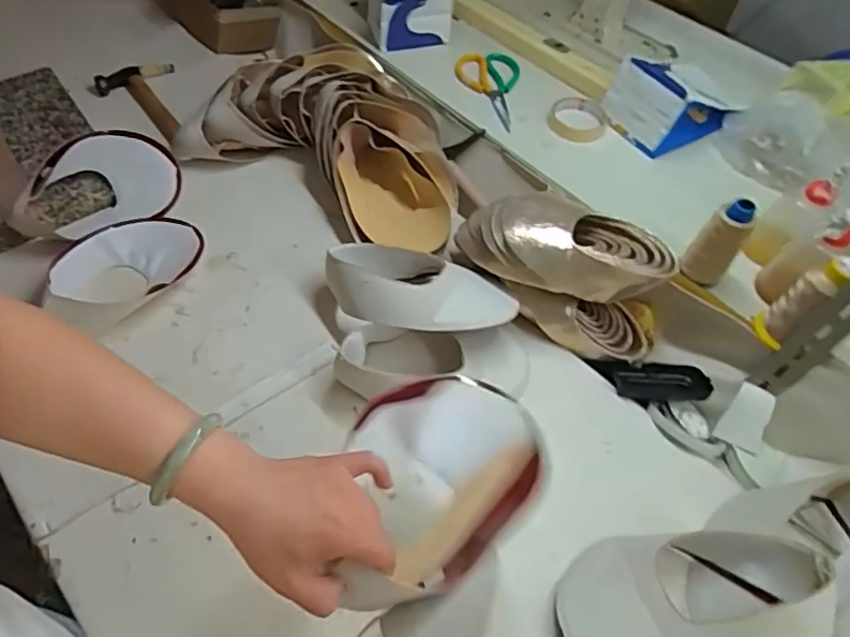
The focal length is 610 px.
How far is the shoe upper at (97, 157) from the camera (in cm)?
87.6
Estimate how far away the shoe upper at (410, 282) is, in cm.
76.6
